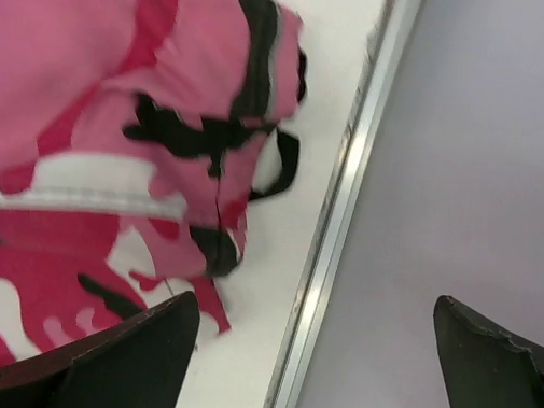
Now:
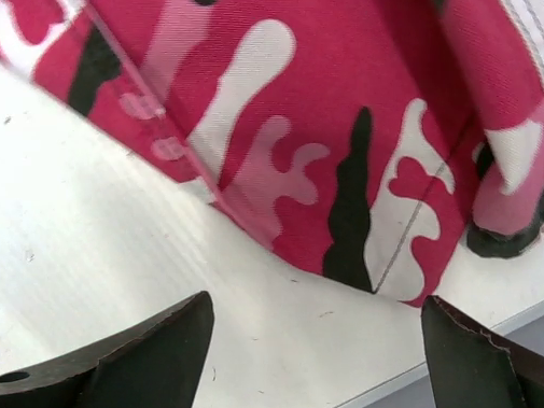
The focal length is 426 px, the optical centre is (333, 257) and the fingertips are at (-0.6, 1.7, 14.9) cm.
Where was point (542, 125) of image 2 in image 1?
[133, 227]
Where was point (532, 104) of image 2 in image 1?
[114, 228]
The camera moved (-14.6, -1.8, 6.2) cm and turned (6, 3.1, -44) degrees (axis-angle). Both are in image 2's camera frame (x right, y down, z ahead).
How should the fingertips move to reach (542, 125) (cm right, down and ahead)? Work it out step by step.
Same point in image 1: (133, 227)
Lens distortion: small
Corrected for the turn = (133, 227) rotated by (-6, -3.1, 44) degrees = (172, 128)
Disparity in x = 172 - 542 = -370 px
Pixels from centre = 172 - 333 = -161 px
Depth = (focal length * move right - pixels from centre * move ahead) / disparity = (426 * (-14.6) - (-161) * 6.2) / (-370) = (-6219.6 - (-998.2)) / (-370) = -5221.4 / (-370) = 14.1 cm
Right of the camera = (x - centre x) * depth / focal length = (542 - 333) * 14.1 / 426 = 6.9 cm
Down from the camera = (y - centre y) * depth / focal length = (125 - 257) * 14.1 / 426 = -4.4 cm
Offset = (right, down, depth) - fingertips = (6.9, -4.4, 14.1) - (-0.6, 1.7, 14.9) = (7.5, -6.1, -0.8) cm
Would the fingertips close on that exact spot? no
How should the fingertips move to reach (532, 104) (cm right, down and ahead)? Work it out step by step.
Same point in image 1: (114, 228)
Lens distortion: small
Corrected for the turn = (114, 228) rotated by (-6, -3.1, 44) degrees = (158, 115)
Disparity in x = 158 - 532 = -374 px
Pixels from centre = 158 - 333 = -175 px
Depth = (focal length * move right - pixels from centre * move ahead) / disparity = (426 * (-14.6) - (-175) * 6.2) / (-374) = (-6219.6 - (-1085)) / (-374) = -5134.6 / (-374) = 13.7 cm
Right of the camera = (x - centre x) * depth / focal length = (532 - 333) * 13.7 / 426 = 6.4 cm
Down from the camera = (y - centre y) * depth / focal length = (104 - 257) * 13.7 / 426 = -4.9 cm
Offset = (right, down, depth) - fingertips = (6.4, -4.9, 13.7) - (-0.6, 1.7, 14.9) = (7.0, -6.6, -1.2) cm
Would the fingertips close on that exact spot? no
